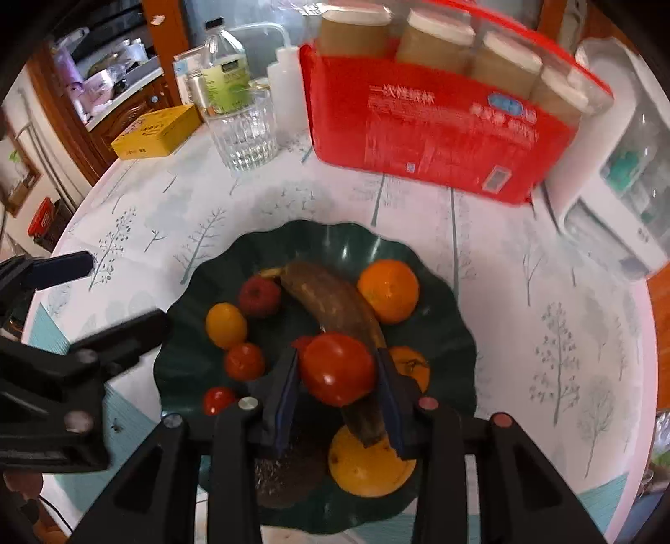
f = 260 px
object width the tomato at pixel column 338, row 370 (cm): 3
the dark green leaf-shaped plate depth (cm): 17
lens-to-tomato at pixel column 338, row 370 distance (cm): 10
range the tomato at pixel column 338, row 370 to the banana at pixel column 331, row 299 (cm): 7
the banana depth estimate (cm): 16
